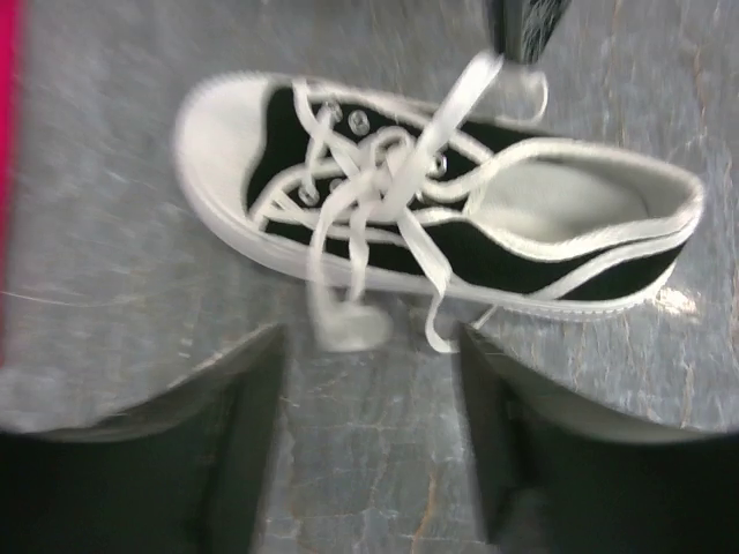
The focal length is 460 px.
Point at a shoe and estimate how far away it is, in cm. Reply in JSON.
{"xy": [340, 185], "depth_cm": 20.6}
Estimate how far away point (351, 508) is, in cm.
23.4
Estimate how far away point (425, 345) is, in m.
0.243
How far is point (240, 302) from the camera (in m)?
0.251
